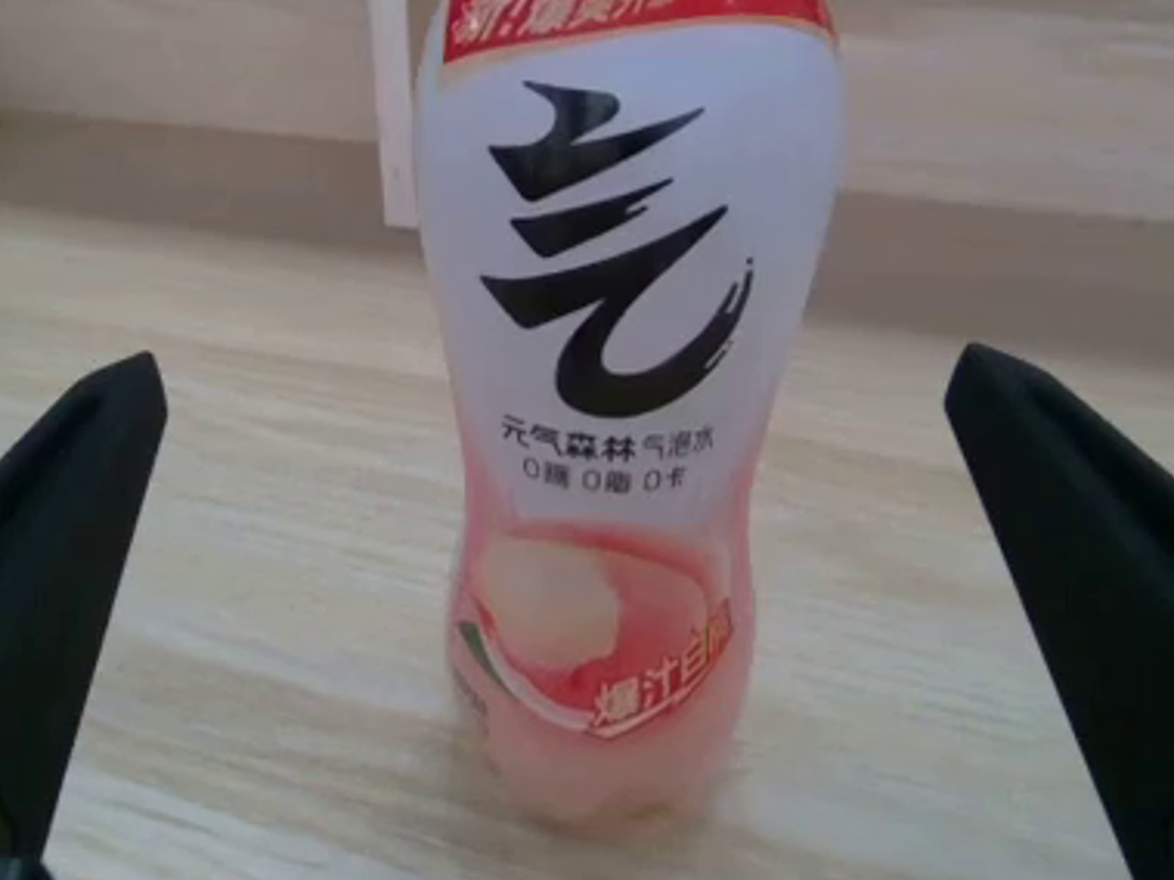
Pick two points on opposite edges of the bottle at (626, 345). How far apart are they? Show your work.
Physical span ≈ 5.4 cm
Edges: (444, 345), (791, 345)
Span in pixels = 791 − 444 = 347 px
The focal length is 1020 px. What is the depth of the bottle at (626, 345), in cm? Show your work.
Distance from the camera = focal length × physical span ÷ span in pixels = 1020 × 5.4 ÷ 347 = 15.9 cm
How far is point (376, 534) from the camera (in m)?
0.304
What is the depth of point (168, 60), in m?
0.591
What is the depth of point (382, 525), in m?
0.307
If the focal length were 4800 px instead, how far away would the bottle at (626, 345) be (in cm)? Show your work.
Distance from the camera = focal length × physical span ÷ span in pixels = 4800 × 5.4 ÷ 347 = 74.7 cm
